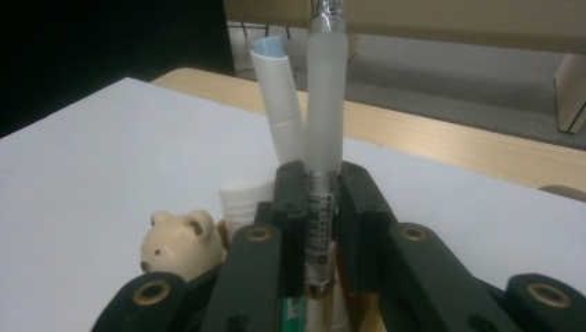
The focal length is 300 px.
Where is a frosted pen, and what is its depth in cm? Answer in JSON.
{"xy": [328, 42], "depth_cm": 8.6}
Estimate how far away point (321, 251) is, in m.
0.090
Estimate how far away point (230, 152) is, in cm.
29.4
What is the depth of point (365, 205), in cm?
7.7
